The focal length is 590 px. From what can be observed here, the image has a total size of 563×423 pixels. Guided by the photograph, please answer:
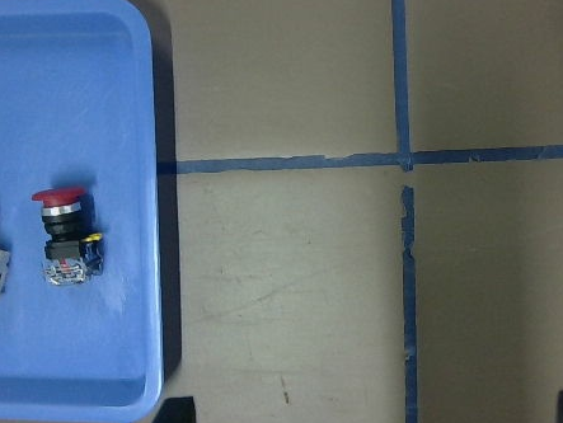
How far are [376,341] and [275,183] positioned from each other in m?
0.151

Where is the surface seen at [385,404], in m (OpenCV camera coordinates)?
(0.085, 0.158, 0.480)

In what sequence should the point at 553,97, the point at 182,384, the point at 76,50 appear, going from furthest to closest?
the point at 182,384 > the point at 76,50 > the point at 553,97

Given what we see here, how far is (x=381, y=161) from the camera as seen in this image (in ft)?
1.483

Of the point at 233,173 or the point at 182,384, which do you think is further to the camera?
the point at 182,384

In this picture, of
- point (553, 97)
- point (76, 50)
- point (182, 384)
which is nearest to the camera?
point (553, 97)

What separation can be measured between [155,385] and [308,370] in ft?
0.394

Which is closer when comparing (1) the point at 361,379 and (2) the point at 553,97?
(2) the point at 553,97

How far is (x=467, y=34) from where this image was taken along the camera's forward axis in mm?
429

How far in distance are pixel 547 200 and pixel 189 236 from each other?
0.282 meters

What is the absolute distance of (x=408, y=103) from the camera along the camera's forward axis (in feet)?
1.452

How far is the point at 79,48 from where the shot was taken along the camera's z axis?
46.9 cm

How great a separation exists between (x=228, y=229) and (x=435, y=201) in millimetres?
165

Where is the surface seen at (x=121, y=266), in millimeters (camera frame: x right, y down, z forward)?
(-130, 44, 492)

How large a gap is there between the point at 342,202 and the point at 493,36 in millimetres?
170

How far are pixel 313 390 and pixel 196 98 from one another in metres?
0.254

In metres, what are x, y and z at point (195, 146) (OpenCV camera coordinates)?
(-0.068, -0.051, 0.470)

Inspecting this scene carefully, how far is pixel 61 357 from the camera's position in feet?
1.673

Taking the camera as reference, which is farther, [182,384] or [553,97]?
[182,384]

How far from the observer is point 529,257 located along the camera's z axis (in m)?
0.447

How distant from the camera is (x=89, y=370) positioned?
508mm

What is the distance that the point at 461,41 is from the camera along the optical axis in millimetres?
430

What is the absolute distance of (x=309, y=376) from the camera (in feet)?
1.592
